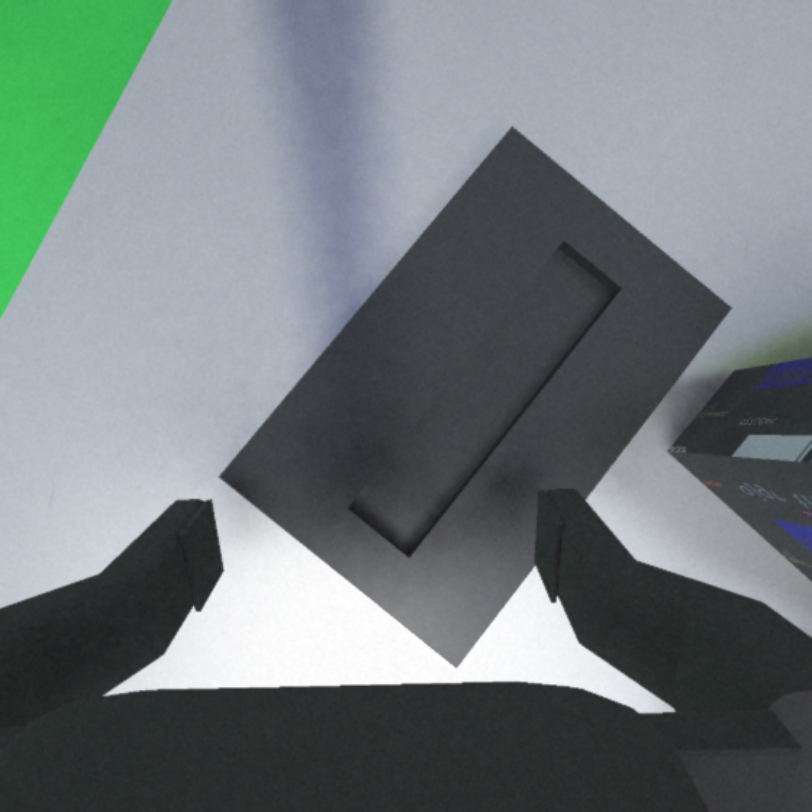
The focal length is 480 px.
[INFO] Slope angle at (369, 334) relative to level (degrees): 0
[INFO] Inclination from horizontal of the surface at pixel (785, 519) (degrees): 90
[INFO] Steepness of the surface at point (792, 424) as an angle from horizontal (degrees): 90
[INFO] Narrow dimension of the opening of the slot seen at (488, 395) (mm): 25
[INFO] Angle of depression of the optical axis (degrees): 86
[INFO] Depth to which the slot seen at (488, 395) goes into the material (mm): 6
